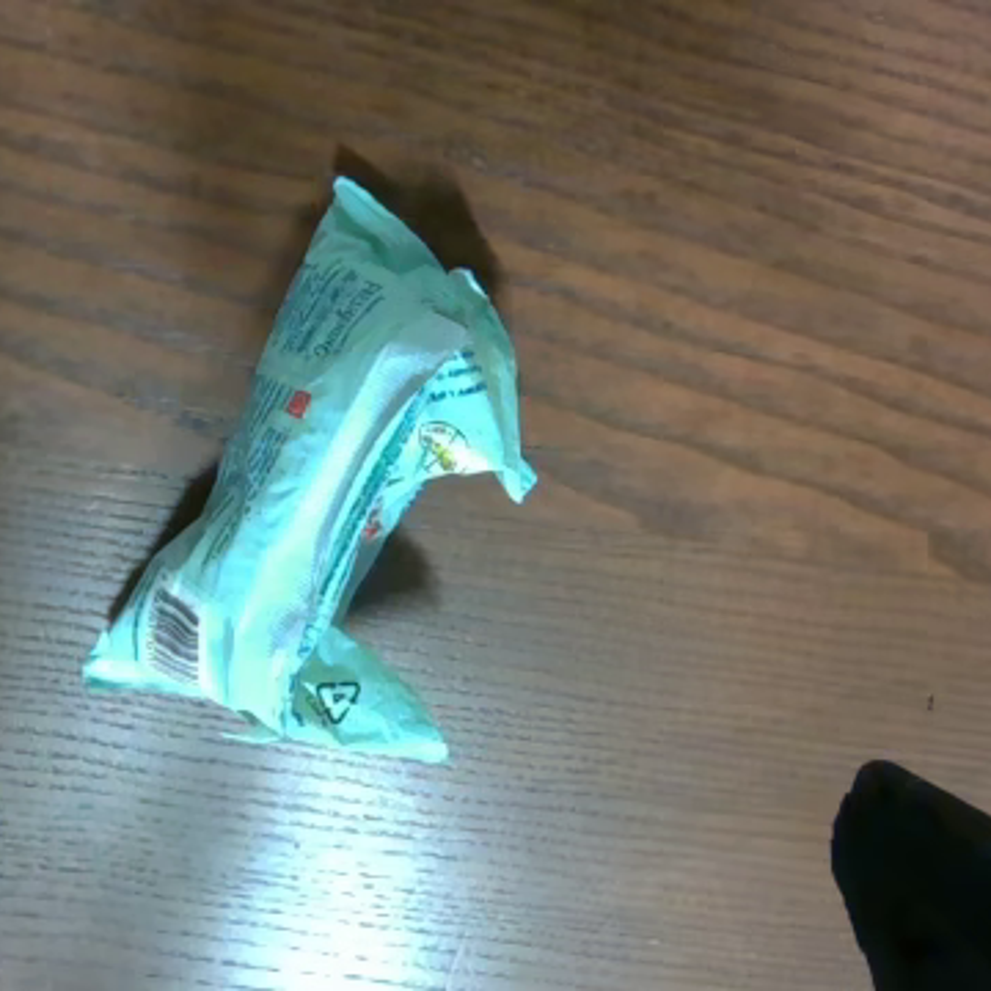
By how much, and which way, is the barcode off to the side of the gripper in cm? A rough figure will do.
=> left by 5 centimetres
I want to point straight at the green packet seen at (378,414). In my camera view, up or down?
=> up
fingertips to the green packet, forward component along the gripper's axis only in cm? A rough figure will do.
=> 9 centimetres
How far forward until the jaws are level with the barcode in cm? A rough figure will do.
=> 8 centimetres
